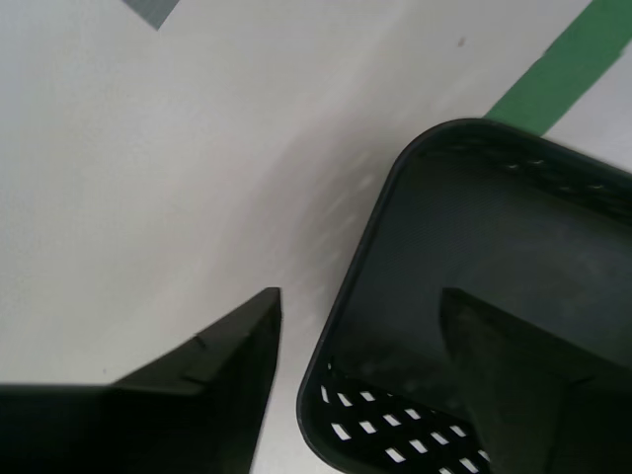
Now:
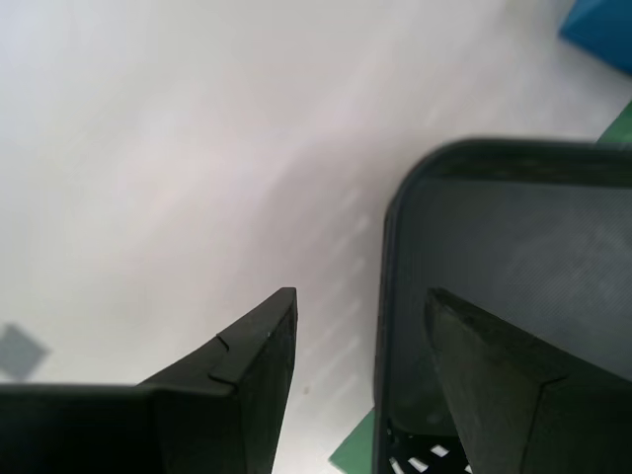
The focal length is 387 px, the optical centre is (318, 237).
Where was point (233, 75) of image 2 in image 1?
out of view
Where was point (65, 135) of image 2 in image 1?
out of view
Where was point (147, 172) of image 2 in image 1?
out of view
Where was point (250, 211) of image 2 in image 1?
out of view
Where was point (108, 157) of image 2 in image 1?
out of view
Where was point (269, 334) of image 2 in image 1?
on the gripper
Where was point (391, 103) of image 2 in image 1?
out of view
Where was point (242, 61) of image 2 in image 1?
out of view
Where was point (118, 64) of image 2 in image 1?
out of view
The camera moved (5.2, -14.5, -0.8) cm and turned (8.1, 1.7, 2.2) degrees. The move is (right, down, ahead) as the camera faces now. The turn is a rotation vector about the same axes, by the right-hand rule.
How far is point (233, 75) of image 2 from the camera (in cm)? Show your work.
Same point in image 1: out of view, so can't triangulate
Depth by eye ≈ 18.0 cm
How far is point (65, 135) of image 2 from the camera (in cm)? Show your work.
Same point in image 1: out of view, so can't triangulate
Depth by eye ≈ 19.7 cm
